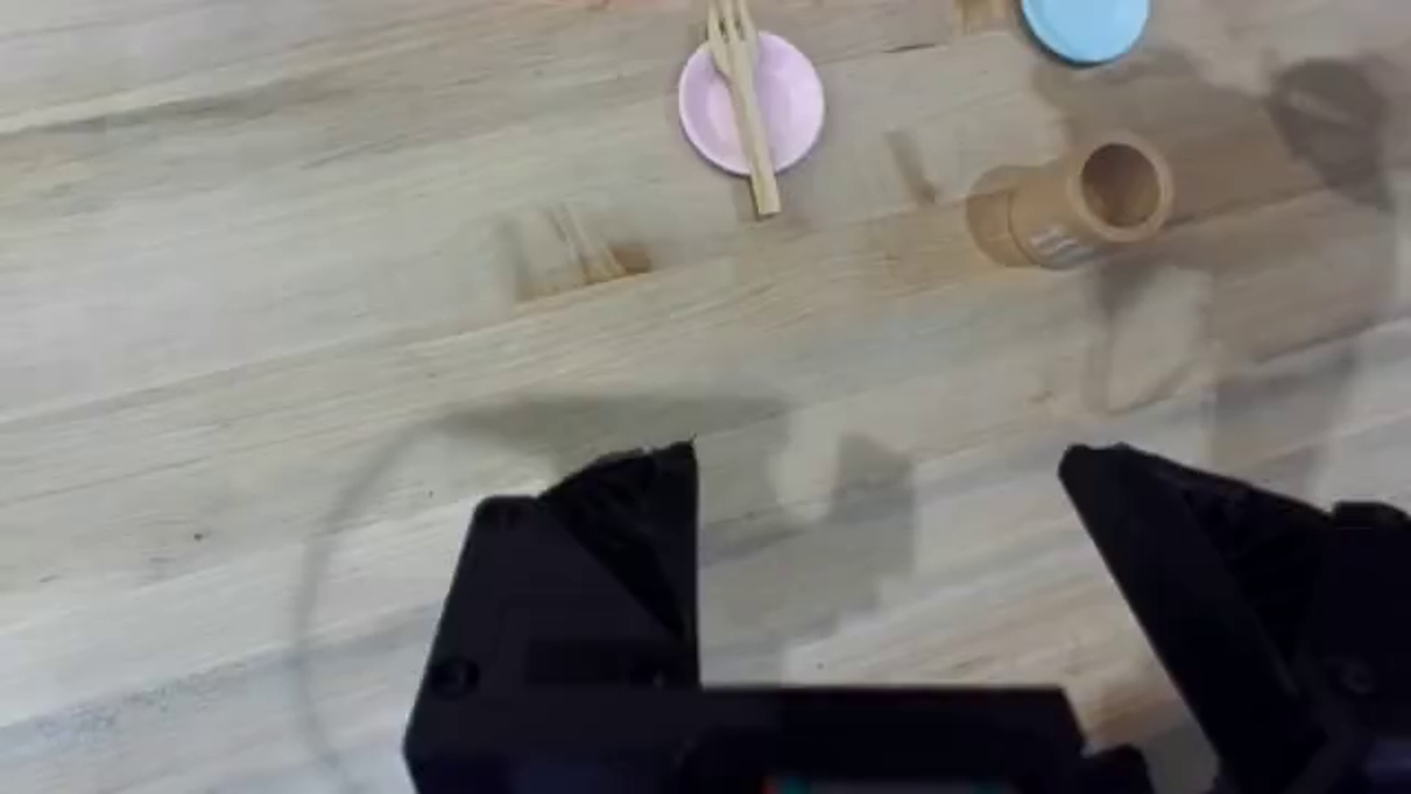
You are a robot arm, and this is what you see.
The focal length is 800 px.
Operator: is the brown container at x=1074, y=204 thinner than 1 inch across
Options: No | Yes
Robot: No
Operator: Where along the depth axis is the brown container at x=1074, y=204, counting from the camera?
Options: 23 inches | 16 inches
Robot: 16 inches
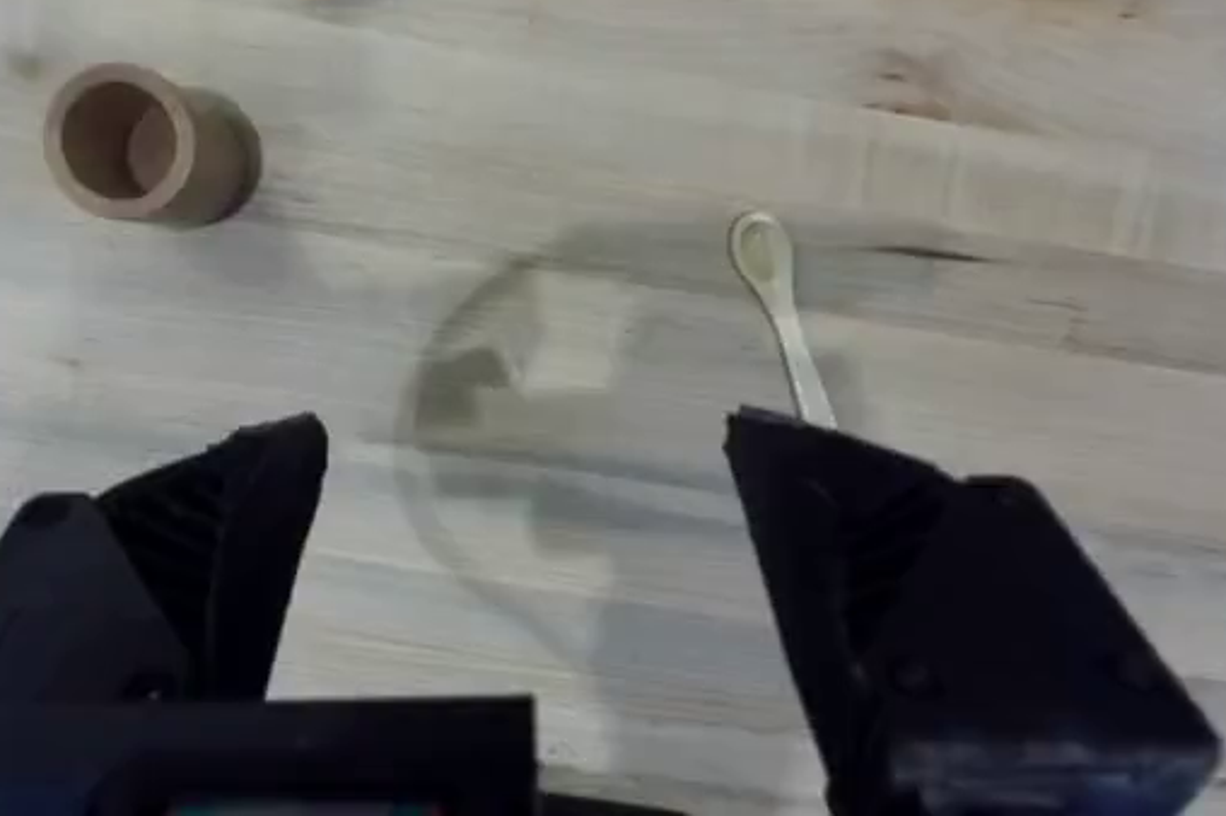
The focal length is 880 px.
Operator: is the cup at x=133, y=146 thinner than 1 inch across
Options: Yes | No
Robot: No
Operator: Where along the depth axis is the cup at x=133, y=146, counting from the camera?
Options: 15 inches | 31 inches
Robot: 15 inches
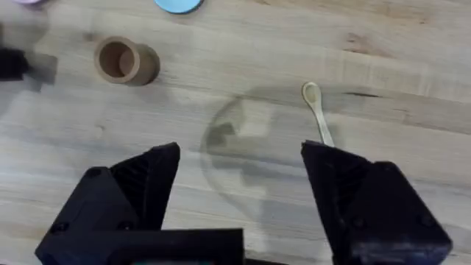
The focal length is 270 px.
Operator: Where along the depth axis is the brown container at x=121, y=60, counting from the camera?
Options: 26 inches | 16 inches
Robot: 16 inches
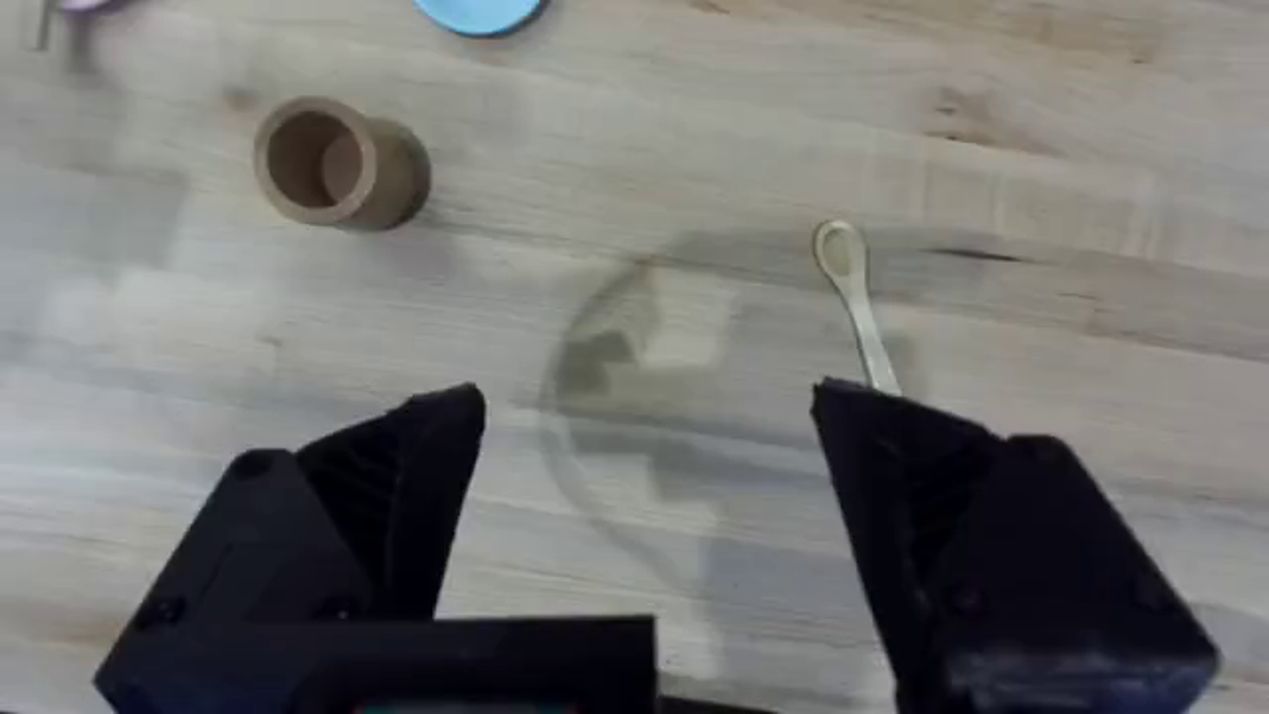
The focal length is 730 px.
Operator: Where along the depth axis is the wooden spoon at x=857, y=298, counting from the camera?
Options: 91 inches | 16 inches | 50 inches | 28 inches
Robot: 16 inches
